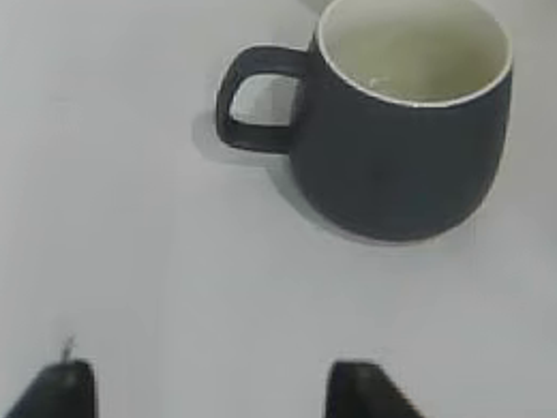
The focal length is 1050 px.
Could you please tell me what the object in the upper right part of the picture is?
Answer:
A dark gray mug
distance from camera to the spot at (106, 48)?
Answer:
52.4 centimeters
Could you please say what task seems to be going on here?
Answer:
The gripper seems to be approaching a mug, perhaps to pick it up.
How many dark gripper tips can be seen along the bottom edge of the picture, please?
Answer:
Two
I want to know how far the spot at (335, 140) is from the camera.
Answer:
42.0 centimeters
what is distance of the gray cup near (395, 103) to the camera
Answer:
39.4 centimeters
